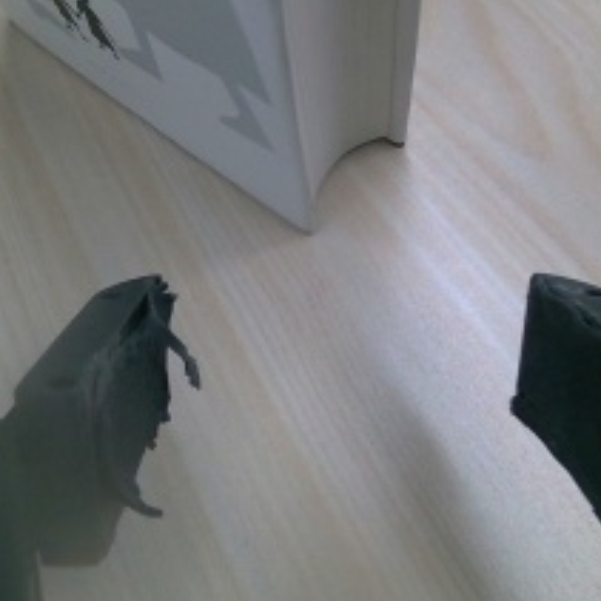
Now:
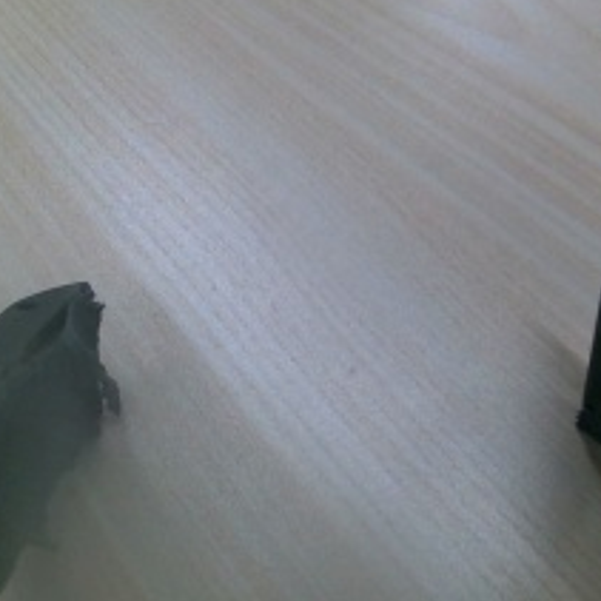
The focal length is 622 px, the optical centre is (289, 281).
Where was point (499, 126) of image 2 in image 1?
[502, 234]
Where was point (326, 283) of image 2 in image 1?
[347, 339]
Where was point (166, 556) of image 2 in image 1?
[221, 495]
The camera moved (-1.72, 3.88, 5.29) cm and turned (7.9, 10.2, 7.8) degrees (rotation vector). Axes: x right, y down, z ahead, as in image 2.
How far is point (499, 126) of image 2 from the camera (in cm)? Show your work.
In image 1: (502, 234)
Lens distortion: small
With the camera's turn undone = (502, 234) rotated by (-7.9, -10.2, -7.8) degrees = (382, 300)
Shift in y = 300 - 126 = 174 px
Pixels from centre = 300 - 281 = 19 px
Depth = (focal length × move down - pixels from centre × move ahead) / shift = (622 × 3.88 - 19 × 5.29) / 174 = (2413.36 - 100.51) / 174 = 2312.85 / 174 = 13.3 cm
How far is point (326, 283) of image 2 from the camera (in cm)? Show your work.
In image 1: (347, 339)
Lens distortion: small
With the camera's turn undone = (347, 339) rotated by (-7.9, -10.2, -7.8) degrees = (250, 426)
Shift in y = 426 - 283 = 143 px
Pixels from centre = 426 - 281 = 145 px
Depth = (focal length × move down - pixels from centre × move ahead) / shift = (622 × 3.88 - 145 × 5.29) / 143 = (2413.36 - 767.05) / 143 = 1646.31 / 143 = 11.5 cm
